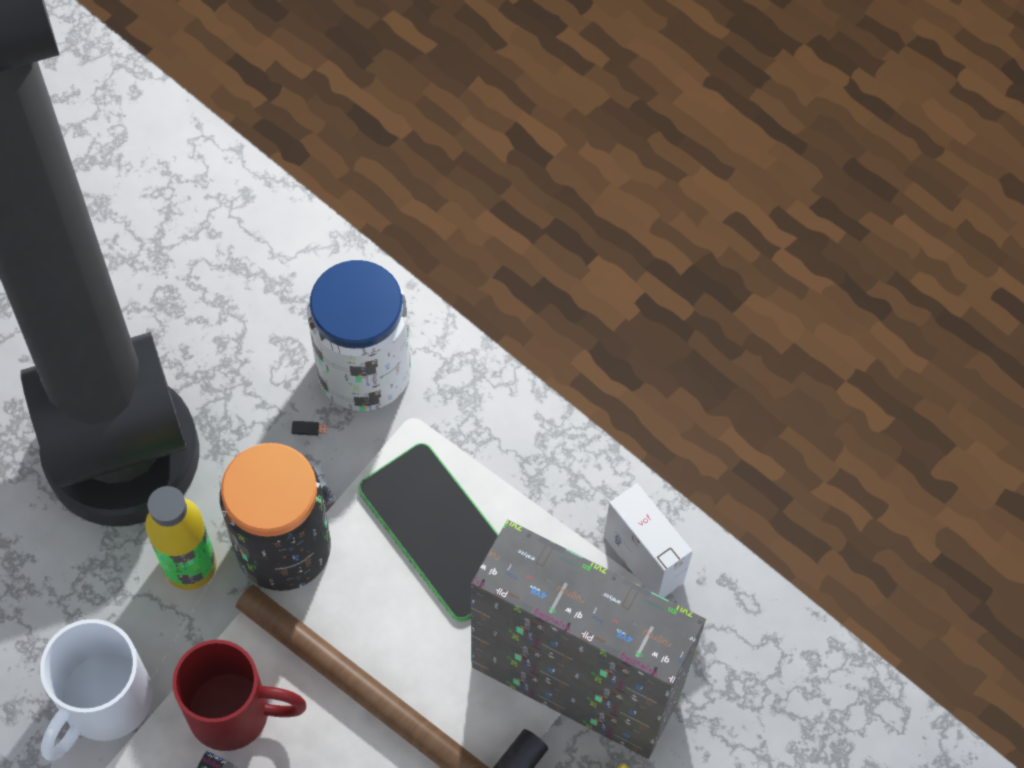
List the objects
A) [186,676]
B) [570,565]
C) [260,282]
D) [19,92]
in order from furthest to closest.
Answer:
1. [260,282]
2. [186,676]
3. [570,565]
4. [19,92]

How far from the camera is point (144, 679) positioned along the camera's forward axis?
5.651ft

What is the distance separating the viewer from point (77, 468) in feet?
5.661

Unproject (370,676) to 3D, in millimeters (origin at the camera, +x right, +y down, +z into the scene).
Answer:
(-119, 245, 1753)

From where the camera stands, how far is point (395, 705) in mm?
1737

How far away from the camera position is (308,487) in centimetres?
168.3

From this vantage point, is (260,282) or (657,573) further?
(260,282)

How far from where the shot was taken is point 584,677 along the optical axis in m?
1.635

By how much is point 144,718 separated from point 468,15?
1.510 metres

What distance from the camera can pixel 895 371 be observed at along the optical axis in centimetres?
279.0

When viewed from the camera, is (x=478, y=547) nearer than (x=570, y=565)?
No

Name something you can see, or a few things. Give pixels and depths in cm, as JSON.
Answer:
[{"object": "phone", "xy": [431, 523], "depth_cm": 182.1}, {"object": "plug", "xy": [307, 428], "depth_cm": 186.1}]

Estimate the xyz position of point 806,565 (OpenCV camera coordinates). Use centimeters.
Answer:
(37.7, 23.2, 267.8)

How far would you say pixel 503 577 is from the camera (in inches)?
61.99

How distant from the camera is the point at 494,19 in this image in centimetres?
300.5

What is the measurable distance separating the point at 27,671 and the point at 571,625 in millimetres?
506

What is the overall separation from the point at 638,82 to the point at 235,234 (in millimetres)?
1147

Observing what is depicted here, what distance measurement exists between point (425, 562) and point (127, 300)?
37.7cm
